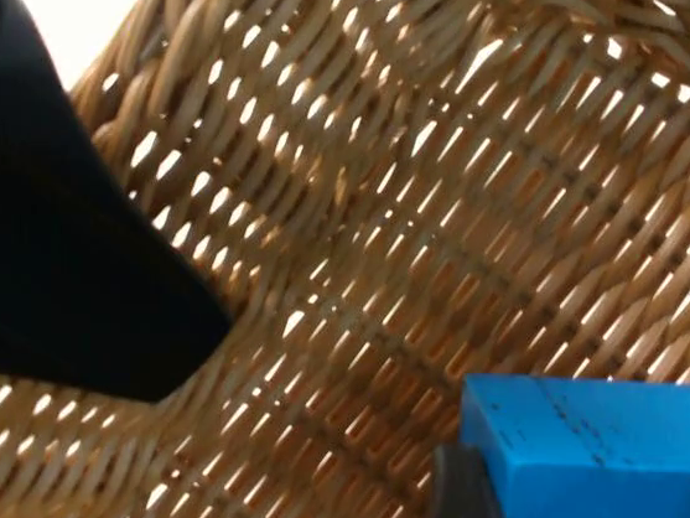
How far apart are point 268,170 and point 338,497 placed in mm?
80

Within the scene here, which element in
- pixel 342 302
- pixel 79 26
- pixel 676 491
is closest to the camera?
pixel 676 491

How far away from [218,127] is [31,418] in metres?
0.067

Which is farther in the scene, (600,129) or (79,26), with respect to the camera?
(79,26)

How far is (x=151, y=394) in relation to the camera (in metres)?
0.137

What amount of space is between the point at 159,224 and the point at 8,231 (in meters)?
0.040

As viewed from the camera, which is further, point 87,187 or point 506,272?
point 506,272

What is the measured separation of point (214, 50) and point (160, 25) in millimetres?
11

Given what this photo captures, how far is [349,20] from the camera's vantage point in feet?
0.517

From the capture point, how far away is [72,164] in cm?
10.1

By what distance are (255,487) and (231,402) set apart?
0.071 feet

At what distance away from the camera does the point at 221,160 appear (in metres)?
0.149

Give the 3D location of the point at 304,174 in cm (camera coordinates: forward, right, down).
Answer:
(16.6, -0.9, -1.9)

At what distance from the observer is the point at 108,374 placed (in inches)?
5.06

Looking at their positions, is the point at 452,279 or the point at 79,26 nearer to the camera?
the point at 452,279

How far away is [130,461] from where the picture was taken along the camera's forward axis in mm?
165

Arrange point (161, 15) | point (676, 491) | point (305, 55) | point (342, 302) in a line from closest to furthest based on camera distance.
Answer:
point (676, 491) → point (161, 15) → point (305, 55) → point (342, 302)

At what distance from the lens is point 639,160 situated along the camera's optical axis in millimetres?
183

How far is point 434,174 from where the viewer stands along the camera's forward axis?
6.83 inches

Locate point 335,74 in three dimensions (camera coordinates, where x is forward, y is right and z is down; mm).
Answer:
(161, -2, -38)

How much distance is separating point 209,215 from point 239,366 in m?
0.039

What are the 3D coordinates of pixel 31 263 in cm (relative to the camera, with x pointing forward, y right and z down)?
(10.9, -4.5, 0.1)

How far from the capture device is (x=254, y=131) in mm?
151
